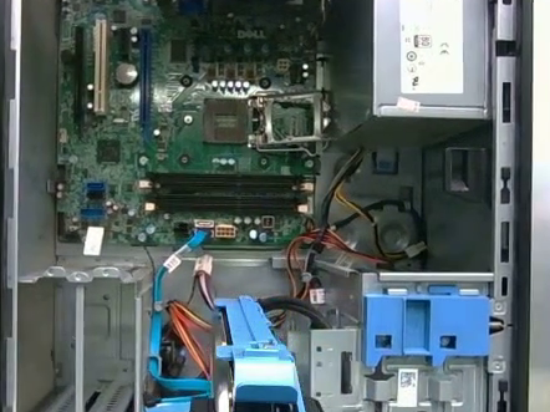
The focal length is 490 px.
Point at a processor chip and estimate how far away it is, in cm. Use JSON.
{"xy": [224, 115], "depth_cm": 46.3}
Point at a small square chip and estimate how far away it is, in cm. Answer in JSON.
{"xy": [108, 147], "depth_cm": 45.9}
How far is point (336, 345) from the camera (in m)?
0.322
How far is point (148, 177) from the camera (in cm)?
45.2
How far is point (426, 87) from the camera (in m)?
0.328
